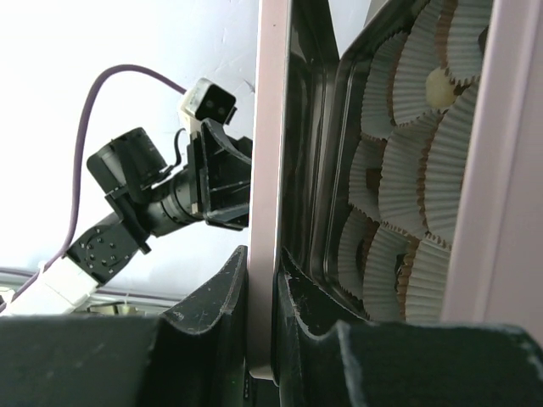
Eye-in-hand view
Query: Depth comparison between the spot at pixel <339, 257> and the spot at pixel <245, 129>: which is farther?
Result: The spot at pixel <245, 129>
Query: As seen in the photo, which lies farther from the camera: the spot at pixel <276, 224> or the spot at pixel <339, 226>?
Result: The spot at pixel <339, 226>
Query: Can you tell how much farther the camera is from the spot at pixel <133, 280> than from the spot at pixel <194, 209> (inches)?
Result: 19.1 inches
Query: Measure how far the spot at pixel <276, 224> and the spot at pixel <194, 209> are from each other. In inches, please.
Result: 8.1 inches
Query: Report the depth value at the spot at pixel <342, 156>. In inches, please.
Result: 10.8 inches
